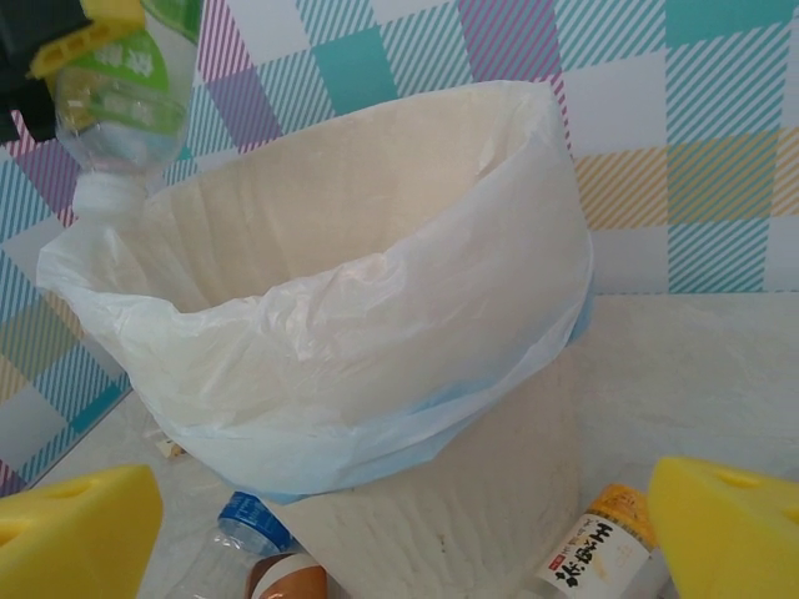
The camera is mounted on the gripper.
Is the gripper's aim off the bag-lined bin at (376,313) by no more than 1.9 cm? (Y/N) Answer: Y.
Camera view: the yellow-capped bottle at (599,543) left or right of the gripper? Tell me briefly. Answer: The yellow-capped bottle at (599,543) lies to the gripper's right.
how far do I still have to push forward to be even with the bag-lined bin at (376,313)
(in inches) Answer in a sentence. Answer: The approach depth from the fingertips to the bag-lined bin at (376,313) is about 2.9 in.
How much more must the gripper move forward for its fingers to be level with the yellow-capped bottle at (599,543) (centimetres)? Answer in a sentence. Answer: In the gripper's forward direction, the gap from the tips to the yellow-capped bottle at (599,543) measures 13.2 cm.
